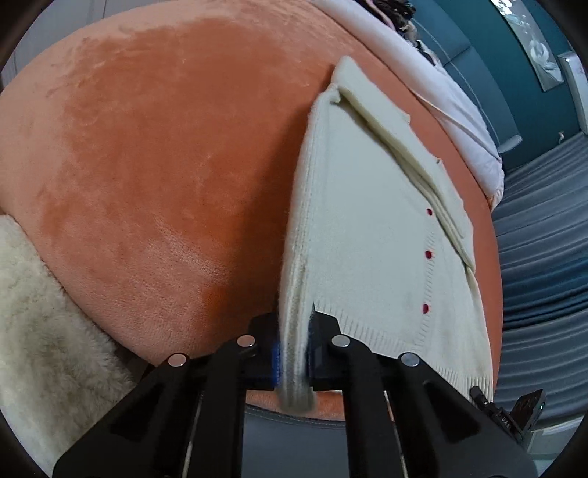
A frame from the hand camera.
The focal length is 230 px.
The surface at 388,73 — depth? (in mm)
The camera is 590 millimetres from the surface at 388,73.
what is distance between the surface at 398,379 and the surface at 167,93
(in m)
Just about 0.231 metres.
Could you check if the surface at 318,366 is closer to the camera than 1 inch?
no
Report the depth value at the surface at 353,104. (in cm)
It's 27.1 centimetres away.
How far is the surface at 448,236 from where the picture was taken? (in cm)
It's 35.0 centimetres away.
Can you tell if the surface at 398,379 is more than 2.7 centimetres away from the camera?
yes
